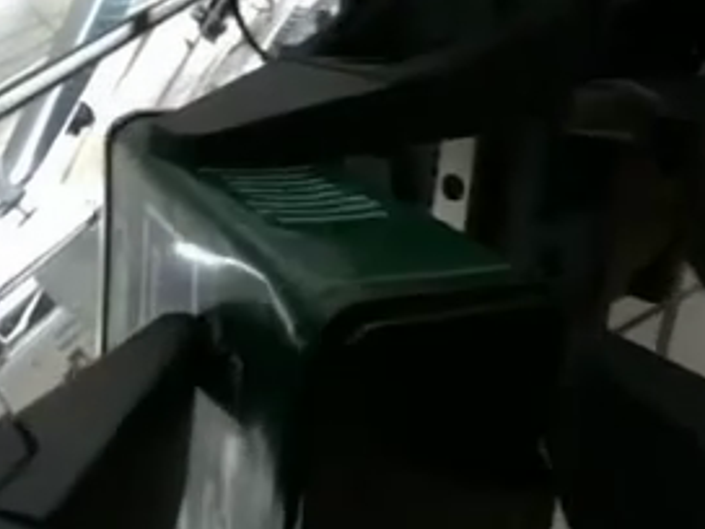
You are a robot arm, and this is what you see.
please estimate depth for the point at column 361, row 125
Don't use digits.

thirteen centimetres

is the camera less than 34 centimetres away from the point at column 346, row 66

yes

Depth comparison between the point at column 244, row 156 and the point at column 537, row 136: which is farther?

the point at column 537, row 136

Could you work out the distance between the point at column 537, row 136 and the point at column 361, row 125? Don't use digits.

five centimetres

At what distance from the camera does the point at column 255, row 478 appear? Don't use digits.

ten centimetres

